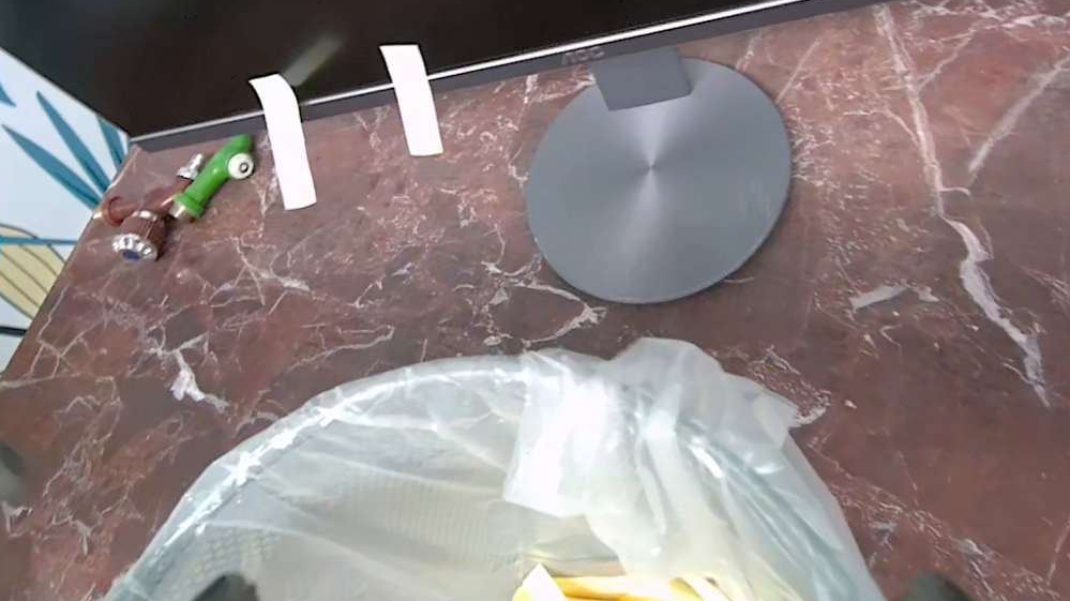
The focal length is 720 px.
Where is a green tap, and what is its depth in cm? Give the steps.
Location: (230, 163)
Edges: (176, 217), (252, 145)
Size in the image = sqrt((252 - 176)^2 + (217 - 145)^2) = 105 px
Actual size ≈ 9.4 cm
Depth = focal length * actual size / size in the image = 720 * 9.4 / 105 = 64.5 cm
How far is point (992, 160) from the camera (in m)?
0.468
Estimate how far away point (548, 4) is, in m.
0.356
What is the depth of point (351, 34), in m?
0.379
